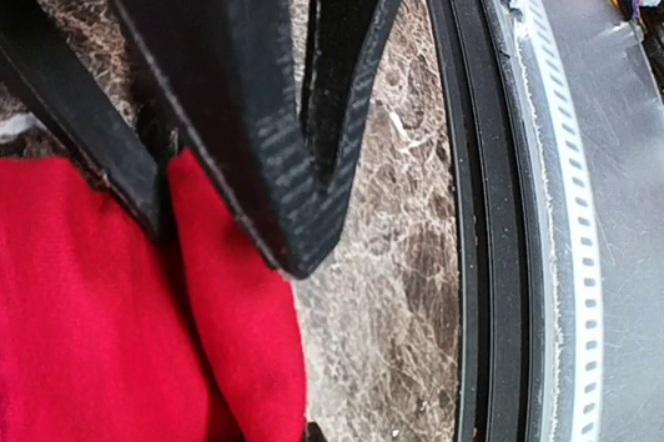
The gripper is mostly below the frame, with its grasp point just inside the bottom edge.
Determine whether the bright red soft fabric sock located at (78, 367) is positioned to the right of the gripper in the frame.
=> No.
